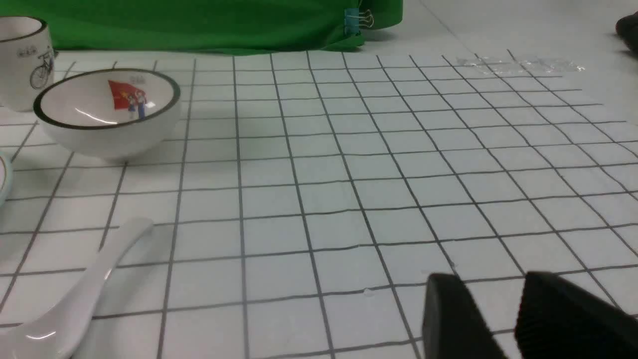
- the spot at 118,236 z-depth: 0.316 m
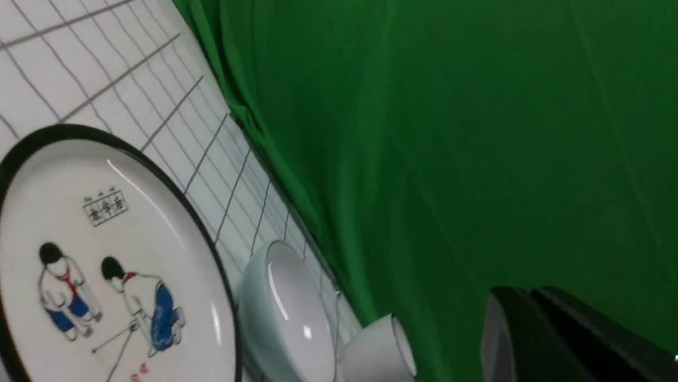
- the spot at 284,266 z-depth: 0.441 m
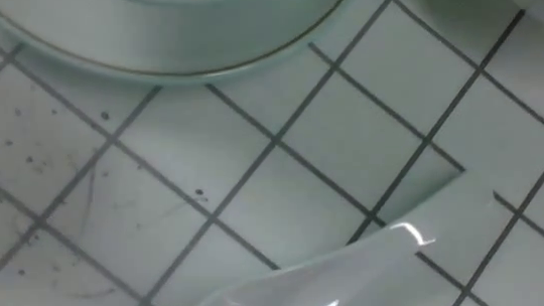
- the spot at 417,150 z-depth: 0.364 m
